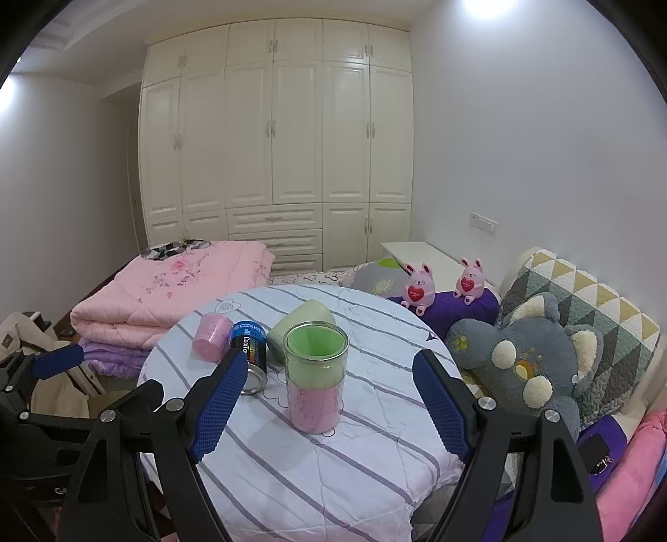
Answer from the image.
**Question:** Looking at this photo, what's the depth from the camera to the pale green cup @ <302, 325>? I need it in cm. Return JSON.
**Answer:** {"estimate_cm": 26.8}

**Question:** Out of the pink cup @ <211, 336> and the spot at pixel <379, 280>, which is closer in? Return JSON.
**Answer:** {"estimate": "pink cup @ <211, 336>"}

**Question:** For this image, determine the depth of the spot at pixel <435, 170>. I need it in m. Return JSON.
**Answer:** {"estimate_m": 1.569}

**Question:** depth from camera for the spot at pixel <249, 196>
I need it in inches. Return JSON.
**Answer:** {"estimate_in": 71.2}

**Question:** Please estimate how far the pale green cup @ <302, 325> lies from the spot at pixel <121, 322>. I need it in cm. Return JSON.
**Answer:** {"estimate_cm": 96.6}

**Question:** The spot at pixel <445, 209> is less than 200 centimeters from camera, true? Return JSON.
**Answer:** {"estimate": true}

